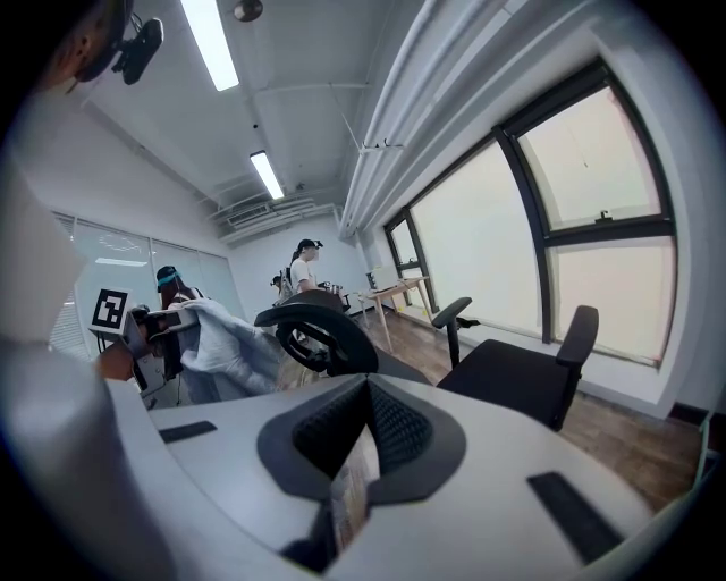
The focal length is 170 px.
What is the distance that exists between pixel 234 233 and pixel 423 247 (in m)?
3.809

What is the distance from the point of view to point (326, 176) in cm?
314.1

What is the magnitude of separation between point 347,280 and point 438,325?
338.5cm

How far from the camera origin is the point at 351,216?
274.6cm

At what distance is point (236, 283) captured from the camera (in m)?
3.460

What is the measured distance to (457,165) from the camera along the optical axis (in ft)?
4.149

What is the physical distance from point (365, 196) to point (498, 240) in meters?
1.700

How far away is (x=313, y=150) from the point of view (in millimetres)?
2315

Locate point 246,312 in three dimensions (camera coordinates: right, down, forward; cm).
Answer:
(-280.2, 51.8, 351.3)

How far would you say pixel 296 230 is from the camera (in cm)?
378.3

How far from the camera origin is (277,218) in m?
3.258

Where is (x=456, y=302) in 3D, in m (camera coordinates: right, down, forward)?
(0.452, 0.060, 0.799)

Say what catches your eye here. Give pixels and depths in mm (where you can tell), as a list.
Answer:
- backrest [322, 330]
- garment [226, 339]: 204 mm

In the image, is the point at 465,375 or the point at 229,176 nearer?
the point at 465,375

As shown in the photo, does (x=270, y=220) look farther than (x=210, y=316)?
Yes

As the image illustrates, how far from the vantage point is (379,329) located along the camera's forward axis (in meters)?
2.848

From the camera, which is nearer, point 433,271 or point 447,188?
point 447,188

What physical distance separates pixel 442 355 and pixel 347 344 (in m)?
1.670
